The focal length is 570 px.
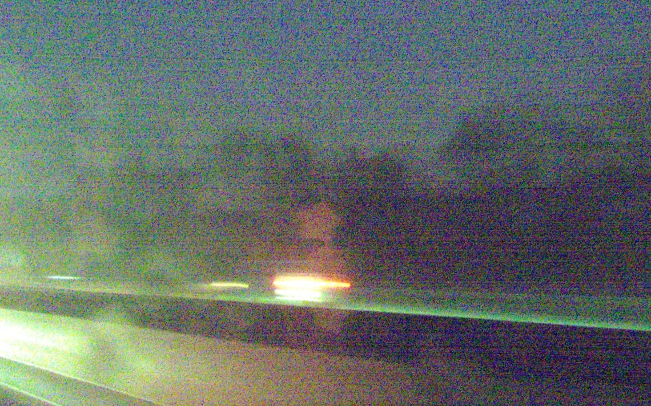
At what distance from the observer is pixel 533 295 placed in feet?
83.5

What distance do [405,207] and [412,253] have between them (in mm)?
5604

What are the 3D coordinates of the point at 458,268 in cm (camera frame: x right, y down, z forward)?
(887, 424, 3728)

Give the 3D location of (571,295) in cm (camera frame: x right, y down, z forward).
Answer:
(1246, 454, 2781)

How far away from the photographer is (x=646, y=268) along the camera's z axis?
27496mm

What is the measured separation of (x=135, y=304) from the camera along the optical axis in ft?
30.1

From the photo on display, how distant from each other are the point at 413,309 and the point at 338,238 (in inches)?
1770

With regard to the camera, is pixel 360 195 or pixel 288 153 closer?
pixel 360 195

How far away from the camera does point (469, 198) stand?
135ft

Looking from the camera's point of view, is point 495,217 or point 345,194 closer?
point 495,217

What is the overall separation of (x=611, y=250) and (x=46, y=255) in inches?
2562

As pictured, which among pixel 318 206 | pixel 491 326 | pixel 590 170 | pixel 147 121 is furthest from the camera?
pixel 318 206

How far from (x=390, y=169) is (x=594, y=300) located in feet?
72.7

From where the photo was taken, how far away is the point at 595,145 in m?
31.8

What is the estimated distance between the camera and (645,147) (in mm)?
29700

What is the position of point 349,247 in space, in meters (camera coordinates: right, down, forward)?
(2.04, 3.59, 47.16)

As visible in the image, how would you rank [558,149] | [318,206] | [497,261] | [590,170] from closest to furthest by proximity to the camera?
1. [590,170]
2. [497,261]
3. [558,149]
4. [318,206]

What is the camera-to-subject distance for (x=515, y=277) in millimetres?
33384

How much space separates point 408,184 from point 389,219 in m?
3.80

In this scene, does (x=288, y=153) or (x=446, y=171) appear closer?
(x=446, y=171)

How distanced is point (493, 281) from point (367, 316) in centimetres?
2718

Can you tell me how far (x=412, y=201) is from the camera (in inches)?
1767

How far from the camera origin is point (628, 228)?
32313mm
